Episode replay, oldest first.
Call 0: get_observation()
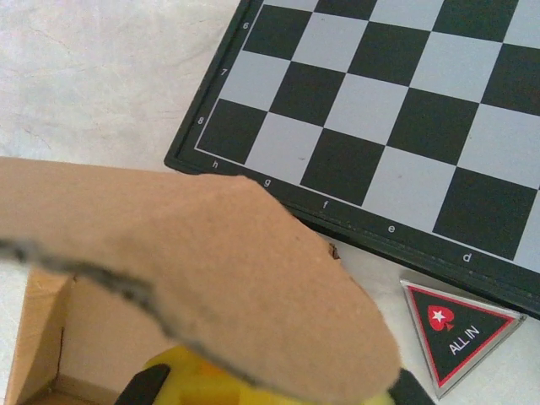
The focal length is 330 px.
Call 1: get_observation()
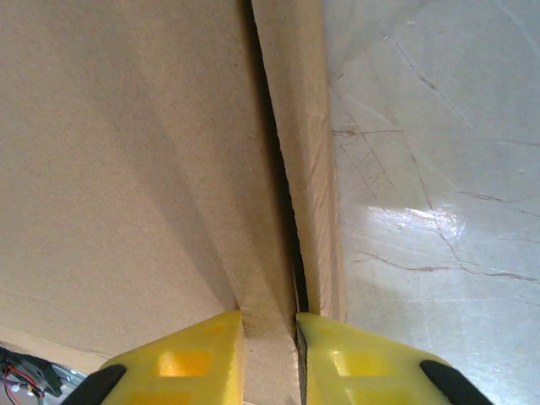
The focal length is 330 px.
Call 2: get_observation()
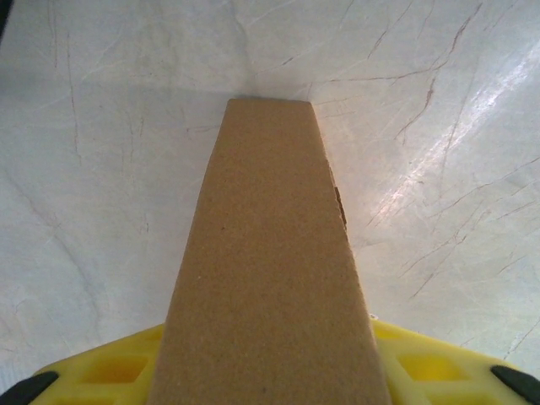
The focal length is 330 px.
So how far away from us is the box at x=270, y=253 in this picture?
around 2.9 in
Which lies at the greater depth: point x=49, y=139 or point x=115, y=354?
point x=49, y=139
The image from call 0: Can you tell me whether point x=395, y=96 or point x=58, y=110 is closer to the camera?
point x=395, y=96
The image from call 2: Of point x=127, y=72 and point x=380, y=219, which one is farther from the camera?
point x=380, y=219
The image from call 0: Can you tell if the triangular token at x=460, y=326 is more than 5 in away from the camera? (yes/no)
yes
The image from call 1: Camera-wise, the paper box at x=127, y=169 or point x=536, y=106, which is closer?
point x=536, y=106
